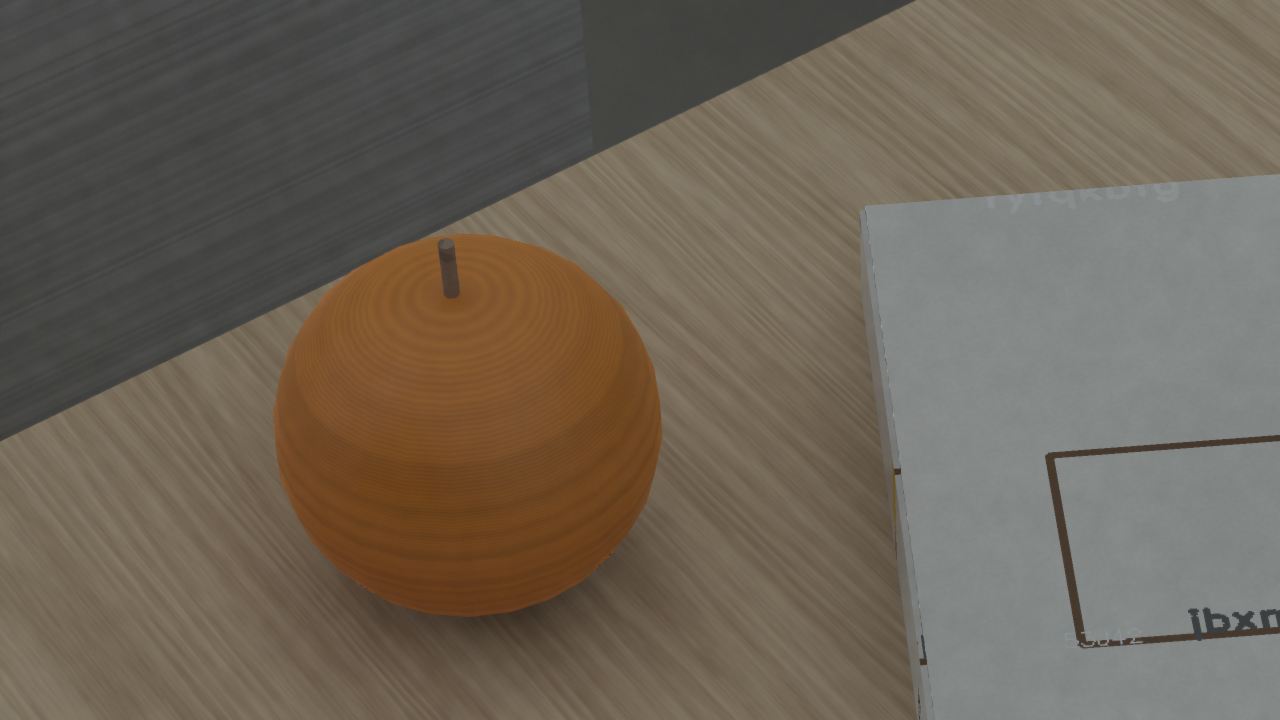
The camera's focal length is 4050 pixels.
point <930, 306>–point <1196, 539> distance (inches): 3
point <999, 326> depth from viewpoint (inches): 26
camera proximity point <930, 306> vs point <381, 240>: point <930, 306>
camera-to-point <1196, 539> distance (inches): 24
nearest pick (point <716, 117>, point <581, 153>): point <716, 117>
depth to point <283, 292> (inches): 44
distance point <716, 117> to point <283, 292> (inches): 16
